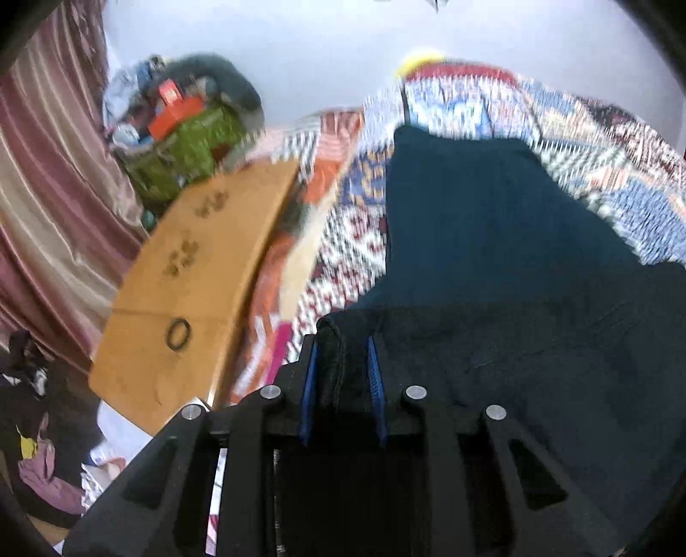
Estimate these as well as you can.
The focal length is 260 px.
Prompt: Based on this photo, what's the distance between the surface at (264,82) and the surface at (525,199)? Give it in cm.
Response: approx 134.5 centimeters

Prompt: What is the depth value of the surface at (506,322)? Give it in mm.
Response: About 157 millimeters from the camera.

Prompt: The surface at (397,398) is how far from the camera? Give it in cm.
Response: Looks like 7.8 centimeters.

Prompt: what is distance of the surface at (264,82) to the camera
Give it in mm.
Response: Somewhere near 1020 millimeters.

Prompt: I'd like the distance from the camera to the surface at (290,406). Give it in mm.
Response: Depth: 75 millimeters.

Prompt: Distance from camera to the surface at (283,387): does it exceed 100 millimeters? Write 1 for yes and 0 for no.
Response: 0

